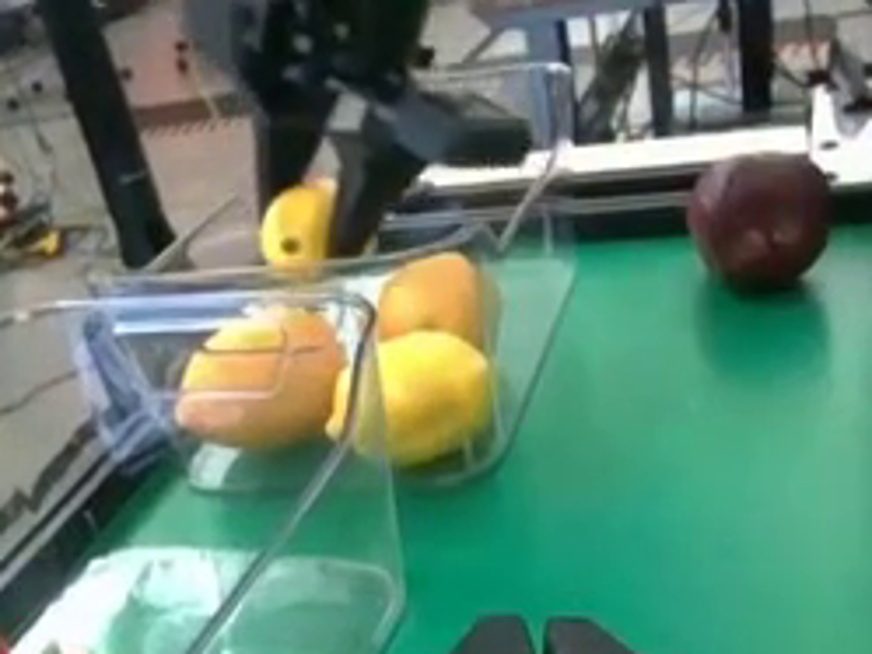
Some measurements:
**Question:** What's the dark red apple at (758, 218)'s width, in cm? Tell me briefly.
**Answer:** The dark red apple at (758, 218): about 6 cm.

